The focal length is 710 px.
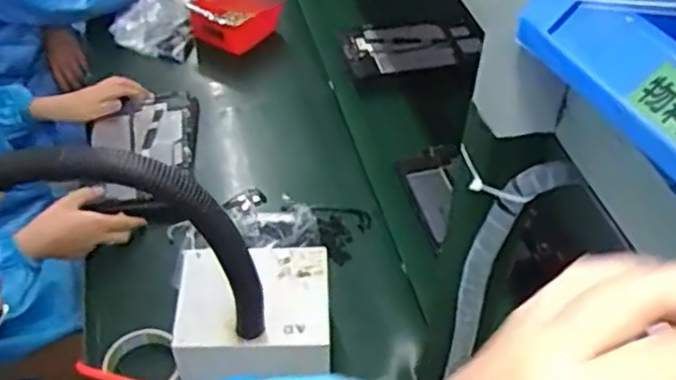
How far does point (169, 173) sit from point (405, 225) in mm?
508

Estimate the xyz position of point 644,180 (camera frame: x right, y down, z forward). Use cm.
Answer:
(18.4, -0.6, 43.2)

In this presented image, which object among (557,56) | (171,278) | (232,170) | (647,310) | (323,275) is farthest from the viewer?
(232,170)

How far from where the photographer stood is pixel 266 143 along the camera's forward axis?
1133 millimetres

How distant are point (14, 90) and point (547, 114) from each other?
86.9 centimetres

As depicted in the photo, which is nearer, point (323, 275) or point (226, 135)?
point (323, 275)

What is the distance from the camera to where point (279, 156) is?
112.4 cm

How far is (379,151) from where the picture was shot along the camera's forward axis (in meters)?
1.117

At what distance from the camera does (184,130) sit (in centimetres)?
105.6

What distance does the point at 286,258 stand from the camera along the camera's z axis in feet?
2.480

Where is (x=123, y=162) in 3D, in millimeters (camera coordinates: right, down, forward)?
(-167, -22, 543)

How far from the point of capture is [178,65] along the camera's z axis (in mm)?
1212

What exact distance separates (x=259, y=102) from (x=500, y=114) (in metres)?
0.753

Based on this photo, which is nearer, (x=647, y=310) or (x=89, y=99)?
(x=647, y=310)

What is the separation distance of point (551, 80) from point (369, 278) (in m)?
0.507

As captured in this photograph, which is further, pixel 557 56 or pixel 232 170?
pixel 232 170

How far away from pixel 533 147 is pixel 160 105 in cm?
73.8

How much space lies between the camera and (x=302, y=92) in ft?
3.838

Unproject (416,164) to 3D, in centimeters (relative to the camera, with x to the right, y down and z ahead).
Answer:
(11.2, -3.7, 101.4)

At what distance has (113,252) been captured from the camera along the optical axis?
885 millimetres

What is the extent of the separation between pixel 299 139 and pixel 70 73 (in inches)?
21.07

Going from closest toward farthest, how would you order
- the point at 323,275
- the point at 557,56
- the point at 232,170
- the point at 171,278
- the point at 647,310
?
the point at 647,310 → the point at 557,56 → the point at 323,275 → the point at 171,278 → the point at 232,170

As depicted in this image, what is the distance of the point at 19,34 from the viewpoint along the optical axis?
1.230 metres
